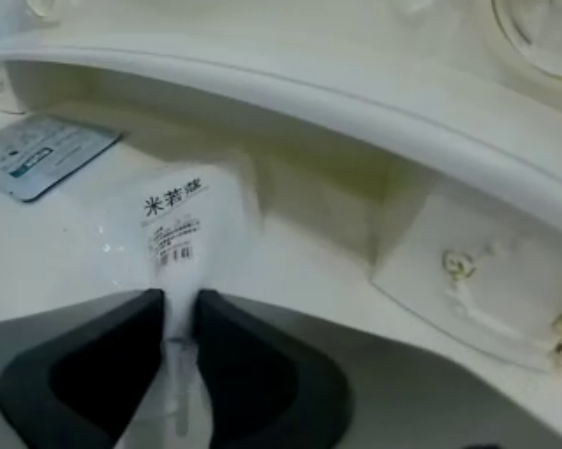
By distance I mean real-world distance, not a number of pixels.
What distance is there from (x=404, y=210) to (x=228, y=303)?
8.8 cm

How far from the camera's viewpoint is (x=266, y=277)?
0.138m

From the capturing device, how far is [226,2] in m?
0.161

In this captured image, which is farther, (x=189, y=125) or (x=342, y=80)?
(x=189, y=125)

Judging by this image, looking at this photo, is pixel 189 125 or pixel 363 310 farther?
pixel 189 125

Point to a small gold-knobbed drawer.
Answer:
[504,279]

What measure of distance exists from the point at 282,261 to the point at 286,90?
0.295 ft

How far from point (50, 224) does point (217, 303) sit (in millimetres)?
118

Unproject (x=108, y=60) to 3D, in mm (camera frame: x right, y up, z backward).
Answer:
(-88, 87, -103)

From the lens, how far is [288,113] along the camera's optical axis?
0.084 metres

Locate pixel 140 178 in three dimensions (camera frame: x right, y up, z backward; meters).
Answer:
(-0.097, 0.030, -0.165)

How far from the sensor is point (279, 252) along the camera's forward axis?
15.0 centimetres

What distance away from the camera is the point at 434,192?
4.05 inches

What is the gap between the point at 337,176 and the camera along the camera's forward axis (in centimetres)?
20.7

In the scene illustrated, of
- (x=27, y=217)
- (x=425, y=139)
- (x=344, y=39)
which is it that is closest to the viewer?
(x=425, y=139)

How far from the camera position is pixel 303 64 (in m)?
0.098

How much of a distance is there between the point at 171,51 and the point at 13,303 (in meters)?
0.148

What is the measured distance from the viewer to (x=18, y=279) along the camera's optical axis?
95 mm

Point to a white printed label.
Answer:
(173, 219)
